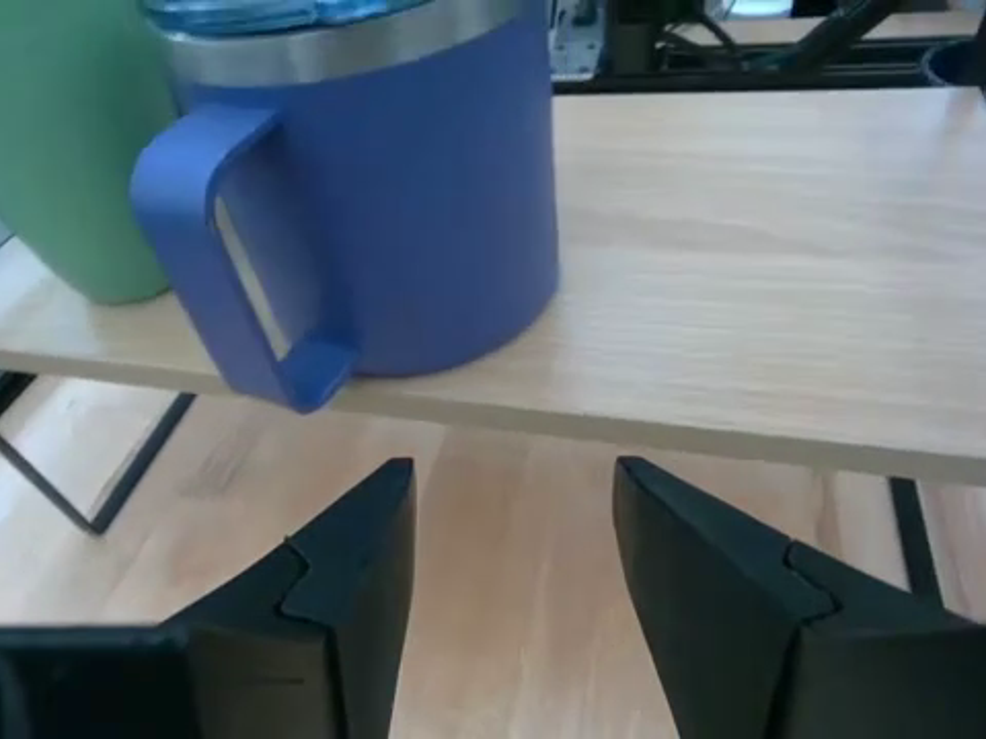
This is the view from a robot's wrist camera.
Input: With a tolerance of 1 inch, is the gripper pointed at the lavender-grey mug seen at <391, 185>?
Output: no
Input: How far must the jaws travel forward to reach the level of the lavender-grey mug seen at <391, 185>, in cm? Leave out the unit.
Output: 6.5
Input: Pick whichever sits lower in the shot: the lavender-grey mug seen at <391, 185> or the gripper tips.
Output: the gripper tips
